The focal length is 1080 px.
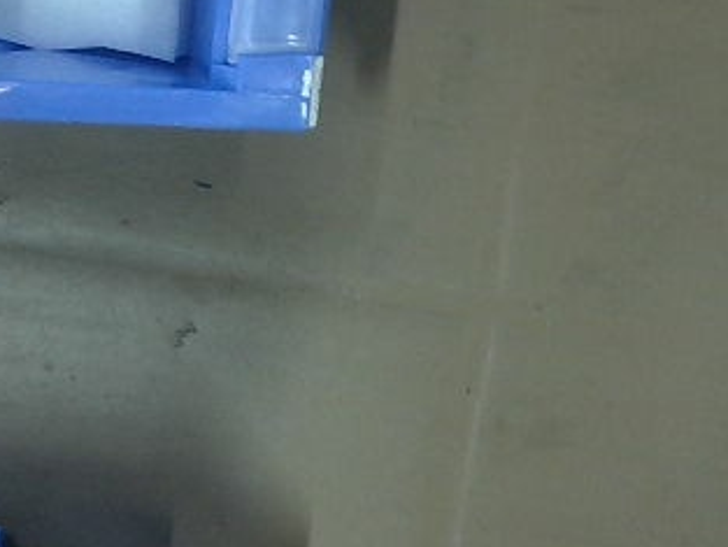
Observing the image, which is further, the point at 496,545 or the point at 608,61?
the point at 496,545

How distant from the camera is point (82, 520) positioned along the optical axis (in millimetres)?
461

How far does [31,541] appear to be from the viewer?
0.465 metres

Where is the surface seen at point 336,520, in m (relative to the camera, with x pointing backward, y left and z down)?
(-0.453, 0.011, 0.102)

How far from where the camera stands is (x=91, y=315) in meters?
0.439

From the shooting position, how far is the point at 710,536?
1.451 ft

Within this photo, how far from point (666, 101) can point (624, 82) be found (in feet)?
0.057

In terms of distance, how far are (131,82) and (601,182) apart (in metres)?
0.184

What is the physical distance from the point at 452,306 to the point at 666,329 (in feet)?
0.279

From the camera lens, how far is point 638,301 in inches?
16.58

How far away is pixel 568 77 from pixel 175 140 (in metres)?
0.154

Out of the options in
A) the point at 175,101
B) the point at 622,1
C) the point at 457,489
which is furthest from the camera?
the point at 457,489

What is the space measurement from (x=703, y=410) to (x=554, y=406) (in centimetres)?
5.9

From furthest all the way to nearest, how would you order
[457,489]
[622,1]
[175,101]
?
[457,489]
[622,1]
[175,101]

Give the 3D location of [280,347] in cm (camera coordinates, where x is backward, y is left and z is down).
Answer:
(-43.6, 3.3, 3.0)

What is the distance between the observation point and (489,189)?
0.415 meters

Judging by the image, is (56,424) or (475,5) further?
(56,424)

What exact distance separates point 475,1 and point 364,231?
0.099m

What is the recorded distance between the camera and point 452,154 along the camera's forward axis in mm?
413

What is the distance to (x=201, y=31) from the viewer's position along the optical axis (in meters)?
0.371

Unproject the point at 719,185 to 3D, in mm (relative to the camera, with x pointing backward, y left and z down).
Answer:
(-408, -137, -34)

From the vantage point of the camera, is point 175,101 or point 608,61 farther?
point 608,61

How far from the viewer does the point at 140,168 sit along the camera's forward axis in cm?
42.3
